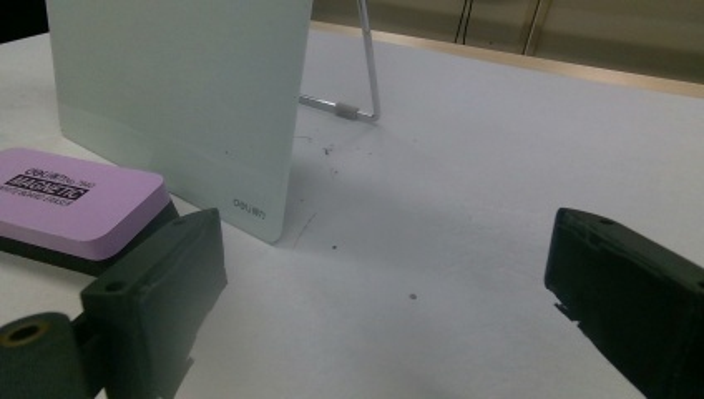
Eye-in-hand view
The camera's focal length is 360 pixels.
What's the depth to the spot at (x=216, y=64)? Answer in a sentence.
I'd estimate 17 centimetres.

Next: the spot at (x=681, y=77) or the spot at (x=211, y=236), which is closer to the camera? Answer in a sentence.
The spot at (x=211, y=236) is closest.

From where this photo was taken, how far away is the spot at (x=264, y=88)? Answer in a sentence.
I'd estimate 16 centimetres.

